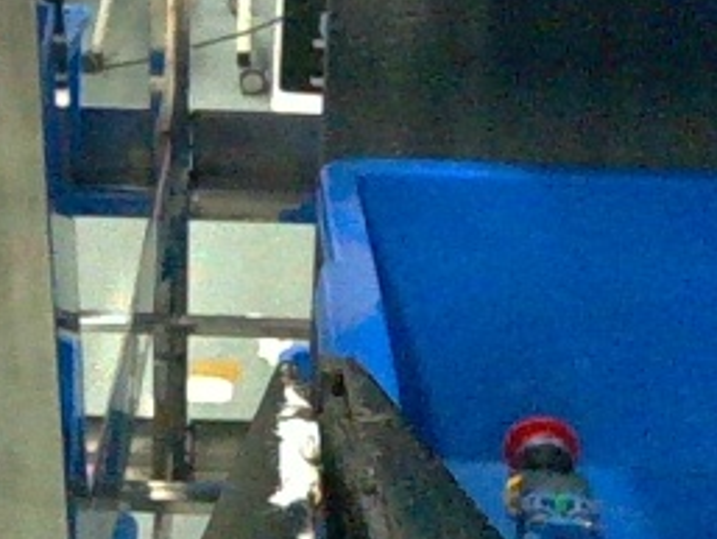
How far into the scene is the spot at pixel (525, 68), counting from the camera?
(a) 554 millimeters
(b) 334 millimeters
a
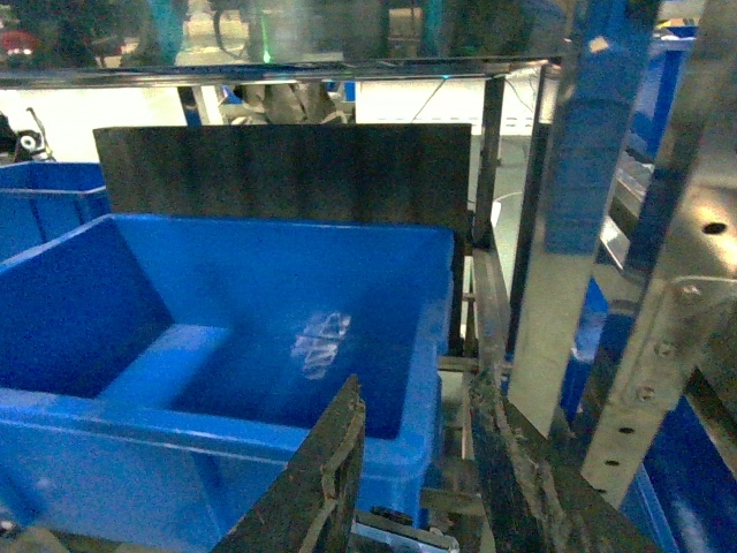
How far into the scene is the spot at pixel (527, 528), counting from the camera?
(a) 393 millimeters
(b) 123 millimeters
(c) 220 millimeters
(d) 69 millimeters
d
